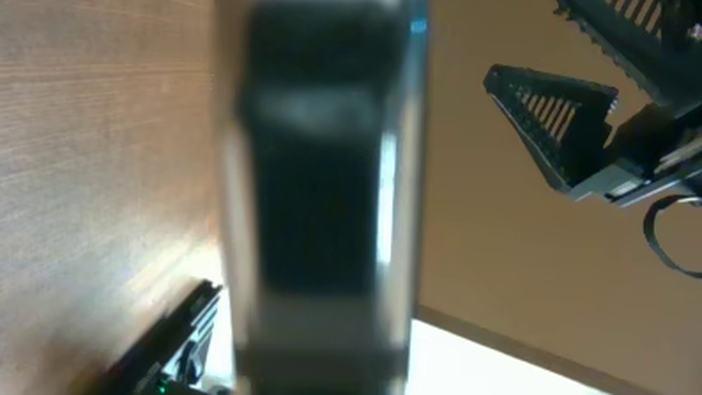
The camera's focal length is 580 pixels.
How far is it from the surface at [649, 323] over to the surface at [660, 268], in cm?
9.4 centimeters.
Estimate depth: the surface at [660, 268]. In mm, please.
880 millimeters.
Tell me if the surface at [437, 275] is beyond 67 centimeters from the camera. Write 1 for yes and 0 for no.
1
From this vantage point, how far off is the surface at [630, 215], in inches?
34.3 inches.
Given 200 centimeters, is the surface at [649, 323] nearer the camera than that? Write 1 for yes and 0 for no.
1
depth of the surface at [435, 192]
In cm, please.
93.0 centimeters.
